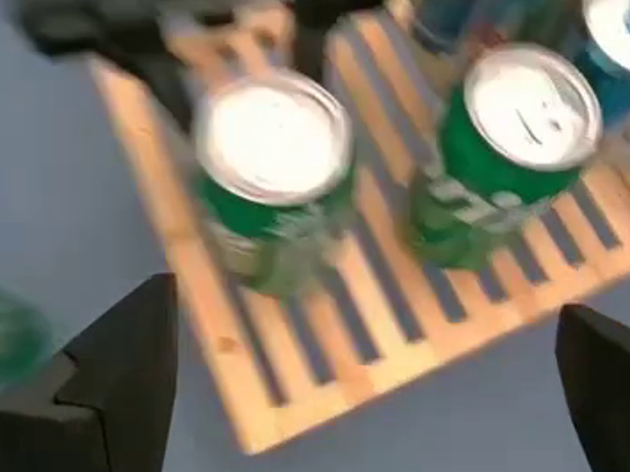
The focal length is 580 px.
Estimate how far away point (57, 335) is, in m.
0.447
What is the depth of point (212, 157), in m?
0.220
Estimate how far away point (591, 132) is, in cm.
22.2
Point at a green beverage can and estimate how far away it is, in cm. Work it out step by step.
Location: (520, 125)
Edges: (440, 126), (554, 195)
Size in pixels = √((554 − 440)² + (195 − 126)²) = 133 px
Real size ≈ 5.4 cm
Distance = focal length × real size / size in pixels = 580 × 5.4 / 133 = 23.5 cm
